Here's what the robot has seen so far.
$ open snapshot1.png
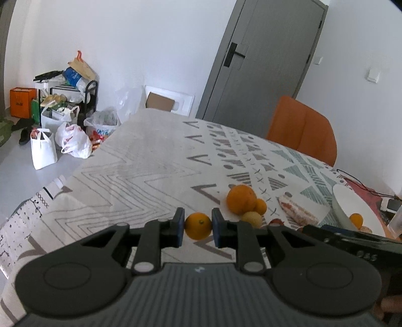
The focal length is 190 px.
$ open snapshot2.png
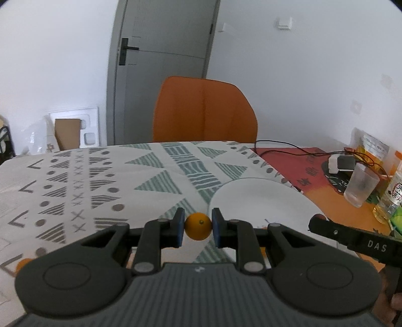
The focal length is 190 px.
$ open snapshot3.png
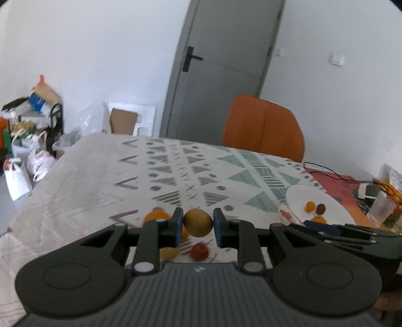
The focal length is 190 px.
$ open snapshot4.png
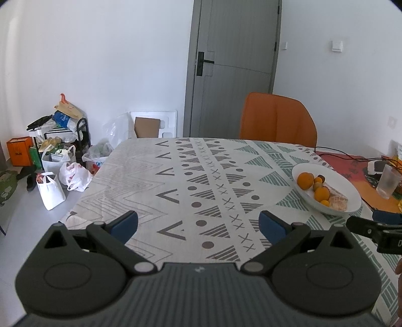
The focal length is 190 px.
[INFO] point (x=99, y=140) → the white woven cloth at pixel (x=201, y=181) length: 1.71 m
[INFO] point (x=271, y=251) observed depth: 0.07 m
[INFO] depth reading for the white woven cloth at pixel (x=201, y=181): 0.41 m
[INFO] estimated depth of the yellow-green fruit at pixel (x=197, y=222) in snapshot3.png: 0.13 m
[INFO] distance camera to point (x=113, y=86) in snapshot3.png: 1.41 m
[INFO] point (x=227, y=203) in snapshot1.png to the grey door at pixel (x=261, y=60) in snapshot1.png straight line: 1.65 m
